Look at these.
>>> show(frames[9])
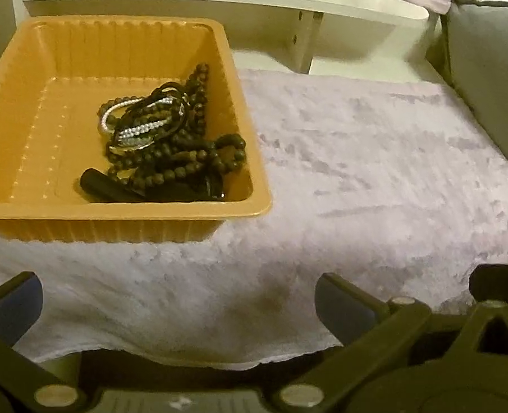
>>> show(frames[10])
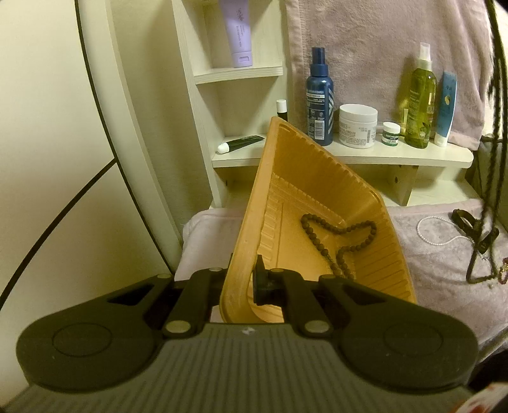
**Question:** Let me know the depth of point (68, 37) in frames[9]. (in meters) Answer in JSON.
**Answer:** {"estimate_m": 0.377}

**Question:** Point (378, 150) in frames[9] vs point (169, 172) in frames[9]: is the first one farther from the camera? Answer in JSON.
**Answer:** {"estimate": true}

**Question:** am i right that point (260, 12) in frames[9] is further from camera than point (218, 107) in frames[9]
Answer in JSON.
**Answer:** {"estimate": true}

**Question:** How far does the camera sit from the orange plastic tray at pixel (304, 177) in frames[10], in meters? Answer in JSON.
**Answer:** {"estimate_m": 0.326}

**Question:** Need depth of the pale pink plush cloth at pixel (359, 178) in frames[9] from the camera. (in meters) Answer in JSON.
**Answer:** {"estimate_m": 0.375}

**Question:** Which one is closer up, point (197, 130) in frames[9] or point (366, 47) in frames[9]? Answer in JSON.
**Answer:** {"estimate": "point (197, 130) in frames[9]"}

